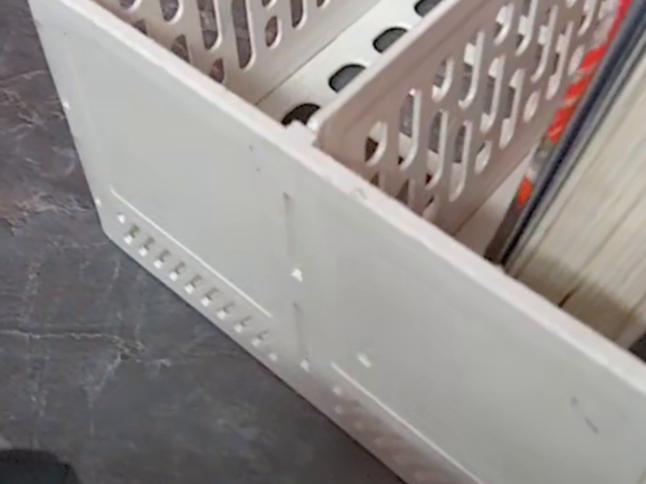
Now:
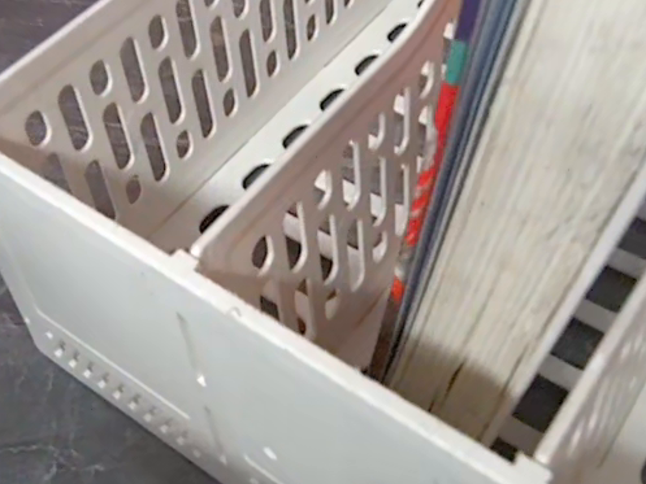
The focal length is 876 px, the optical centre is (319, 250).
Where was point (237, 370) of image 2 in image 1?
[346, 262]
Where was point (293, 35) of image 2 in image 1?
out of view
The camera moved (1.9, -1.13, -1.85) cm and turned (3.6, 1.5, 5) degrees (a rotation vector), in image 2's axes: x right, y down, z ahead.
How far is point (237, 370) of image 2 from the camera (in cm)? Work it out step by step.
Same point in image 1: (346, 262)
Lens distortion: small, but non-square pixels can throw off triangulation
Estimated depth ~ 18.8 cm
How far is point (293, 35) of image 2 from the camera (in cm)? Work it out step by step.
Same point in image 1: out of view, so can't triangulate
Estimated depth ~ 32.8 cm
